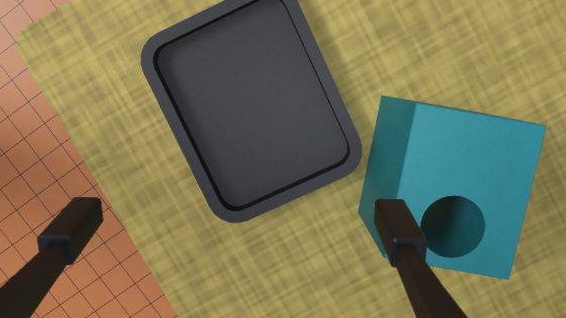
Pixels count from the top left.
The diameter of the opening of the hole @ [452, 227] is 2.8 cm.
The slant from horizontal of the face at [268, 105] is 0°.
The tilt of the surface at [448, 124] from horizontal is 0°.
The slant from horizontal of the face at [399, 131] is 90°.
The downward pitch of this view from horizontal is 80°.
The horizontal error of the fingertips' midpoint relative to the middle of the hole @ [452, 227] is 9.1 cm.
